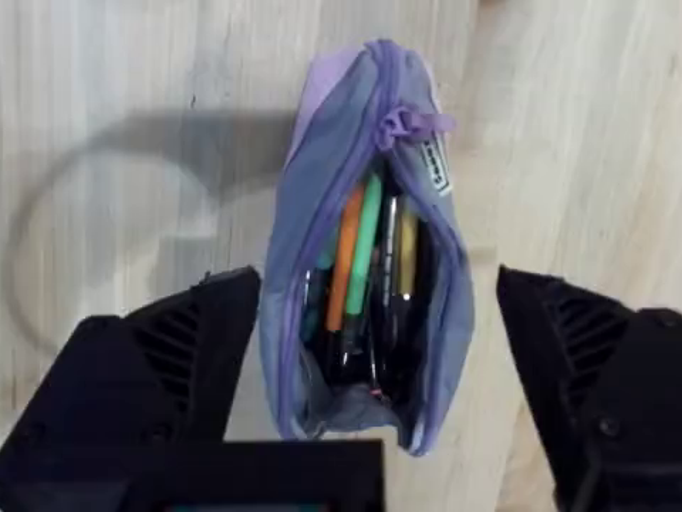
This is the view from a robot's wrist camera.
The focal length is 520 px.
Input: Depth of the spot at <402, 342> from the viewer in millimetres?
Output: 303
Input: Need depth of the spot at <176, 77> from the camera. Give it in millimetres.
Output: 287
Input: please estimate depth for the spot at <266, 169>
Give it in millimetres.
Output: 308
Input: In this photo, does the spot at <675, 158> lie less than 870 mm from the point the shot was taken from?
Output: yep
